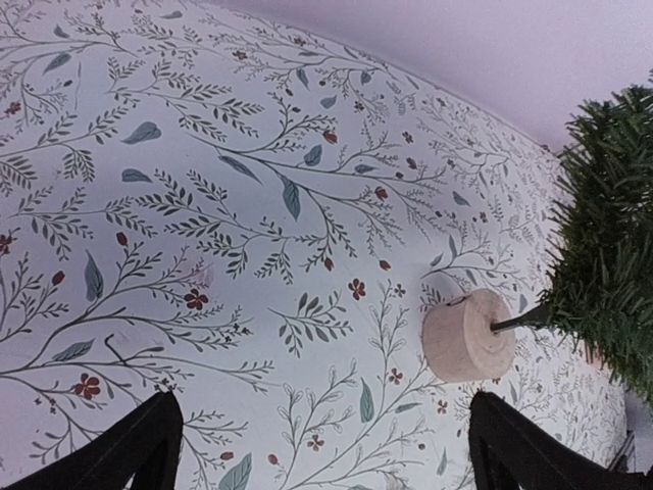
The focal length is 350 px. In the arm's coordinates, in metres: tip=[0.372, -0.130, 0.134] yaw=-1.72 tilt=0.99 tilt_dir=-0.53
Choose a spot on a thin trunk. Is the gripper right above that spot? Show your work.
Thin trunk: at (538, 315)
Going straight down, the gripper lands at: (222, 401)
Gap right in the picture ≈ 0.205 m
Gap up in the picture ≈ 0.052 m
Picture right, in the arm's axes = (cos(yaw), sin(yaw)) = (cos(-1.72), sin(-1.72)) = (-0.149, -0.989)
Picture up, in the arm's axes = (-sin(yaw), cos(yaw)) = (0.989, -0.149)
Move = gap right × picture right + gap up × picture up = 0.205 × (-0.149, -0.989) + 0.052 × (0.989, -0.149) = (0.021, -0.210) m
New position = tip + move = (0.372, -0.130) + (0.021, -0.210) = (0.393, -0.340) m
Length of the move = √(0.021² + (-0.210)²) = 0.211 m
Lined up (within 0.02 m)? 0.211 ≥ 0.02, so no
